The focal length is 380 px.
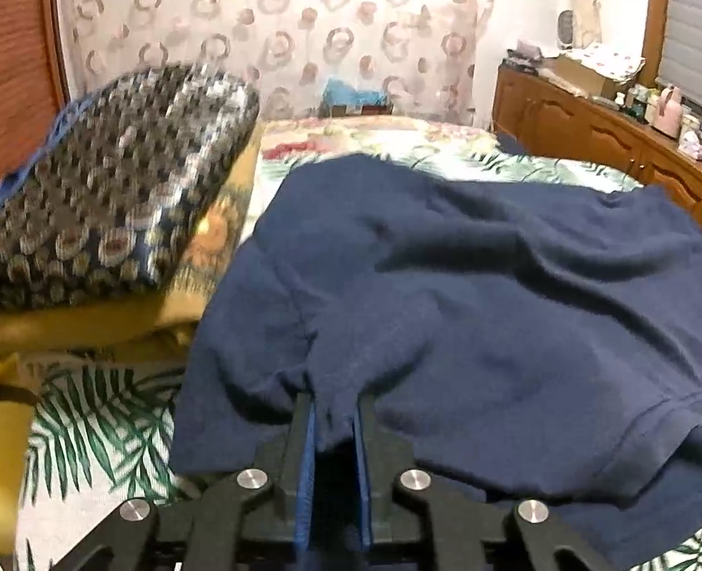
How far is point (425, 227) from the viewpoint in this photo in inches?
9.32

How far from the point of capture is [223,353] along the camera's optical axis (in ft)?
0.468

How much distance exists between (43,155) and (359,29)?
1.909 meters

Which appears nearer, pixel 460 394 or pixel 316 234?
pixel 460 394

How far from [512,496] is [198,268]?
16.5cm

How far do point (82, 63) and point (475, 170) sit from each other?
208.6 cm

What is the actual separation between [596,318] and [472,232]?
0.324ft

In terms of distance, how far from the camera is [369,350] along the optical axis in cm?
16.0

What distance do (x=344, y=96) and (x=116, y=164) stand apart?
182.9cm

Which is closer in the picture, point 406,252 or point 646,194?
point 406,252

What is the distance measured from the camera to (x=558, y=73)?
149.8 cm

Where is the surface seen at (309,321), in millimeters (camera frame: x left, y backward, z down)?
(19, -174, 16)

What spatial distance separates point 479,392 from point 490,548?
10.4 centimetres

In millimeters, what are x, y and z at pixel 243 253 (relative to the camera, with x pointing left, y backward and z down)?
(54, -189, -16)

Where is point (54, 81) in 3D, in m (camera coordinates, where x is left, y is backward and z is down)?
(0.824, -0.726, -0.605)

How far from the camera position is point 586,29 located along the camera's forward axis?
142.5 cm

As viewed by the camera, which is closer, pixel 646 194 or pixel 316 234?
pixel 316 234

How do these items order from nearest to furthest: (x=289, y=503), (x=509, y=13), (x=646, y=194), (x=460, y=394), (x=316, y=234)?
(x=289, y=503)
(x=460, y=394)
(x=316, y=234)
(x=646, y=194)
(x=509, y=13)

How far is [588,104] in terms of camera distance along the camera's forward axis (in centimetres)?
134.8

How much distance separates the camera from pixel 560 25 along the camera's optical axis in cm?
165.1

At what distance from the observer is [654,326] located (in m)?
0.195

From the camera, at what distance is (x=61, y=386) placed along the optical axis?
15.6cm

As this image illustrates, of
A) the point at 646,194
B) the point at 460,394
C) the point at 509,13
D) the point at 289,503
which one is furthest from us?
the point at 509,13
